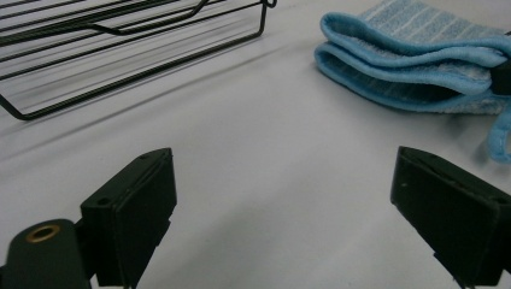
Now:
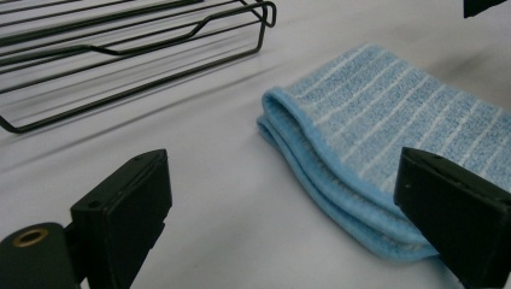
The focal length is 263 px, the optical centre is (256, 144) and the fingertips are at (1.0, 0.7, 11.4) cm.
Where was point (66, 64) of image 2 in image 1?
[69, 50]
